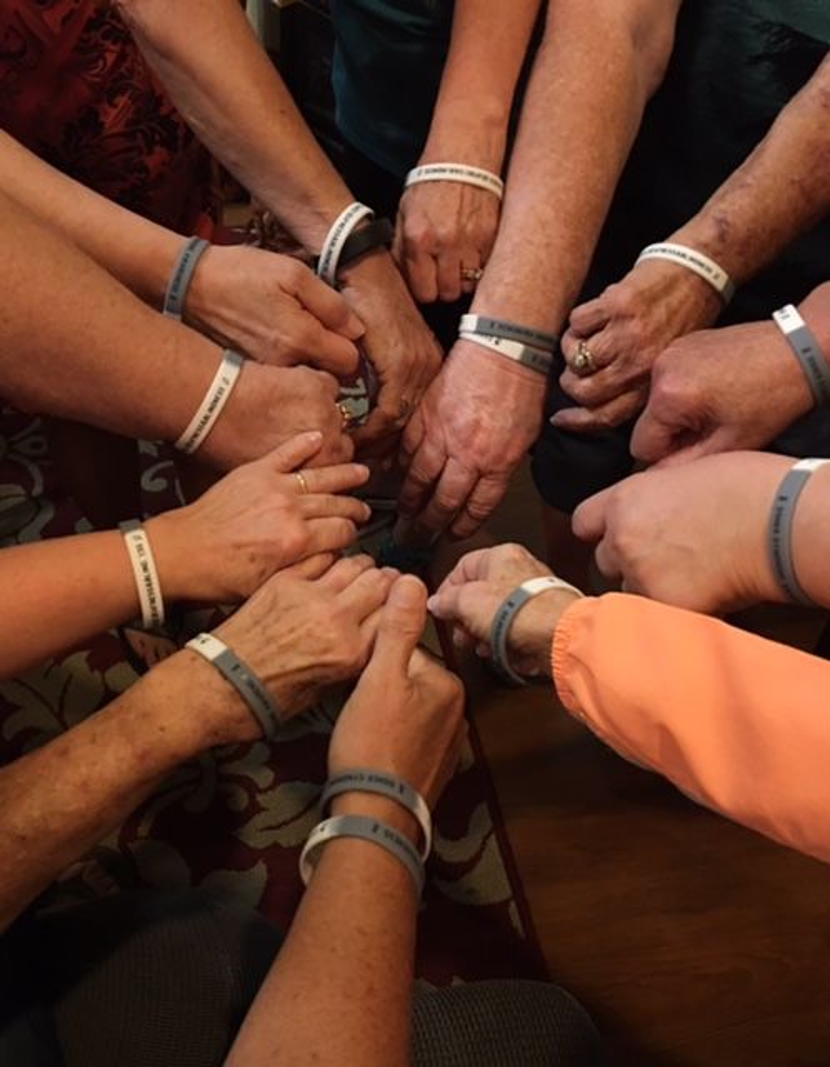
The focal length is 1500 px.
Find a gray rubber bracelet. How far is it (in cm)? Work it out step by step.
Position in the image: (362, 834)
Endpoints: (309, 836), (419, 856)
Size in the image = √((419 − 309)² + (856 − 836)²) = 112 px
Physical size ≈ 6.1 cm
Distance = focal length × physical size / size in the image = 1500 × 6.1 / 112 = 81.7 cm
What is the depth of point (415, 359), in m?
1.000
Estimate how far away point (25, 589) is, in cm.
85.9
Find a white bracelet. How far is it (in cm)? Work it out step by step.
Position in the image: (144, 574)
Endpoints: (130, 519), (157, 629)
Size in the image = √((157 − 130)² + (629 − 519)²) = 113 px
Physical size ≈ 6.7 cm
Distance = focal length × physical size / size in the image = 1500 × 6.7 / 113 = 88.9 cm
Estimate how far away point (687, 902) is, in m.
1.166
